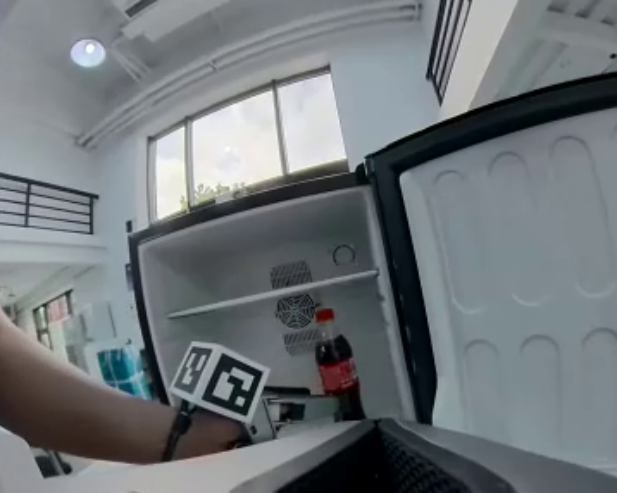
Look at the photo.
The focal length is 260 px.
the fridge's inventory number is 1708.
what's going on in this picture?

someone's arm, next to a cube with black and white markers, is reaching toward a bottle of dark soda at an open, mostly empty fridge in a bright room with high windows.

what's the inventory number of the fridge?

it's 1708.

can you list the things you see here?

there's an open fridge with a shelf, a bottle of dark soda, a person's arm, a white cube with black square markers, a window and some railings.

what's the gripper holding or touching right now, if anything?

it looks to be at the cola bottle with the red cap, though it's hard to tell if it has a firm grip.

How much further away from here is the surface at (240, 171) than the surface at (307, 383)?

About 3559 mm.

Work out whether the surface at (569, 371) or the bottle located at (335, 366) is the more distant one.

The bottle located at (335, 366) is the farther one.

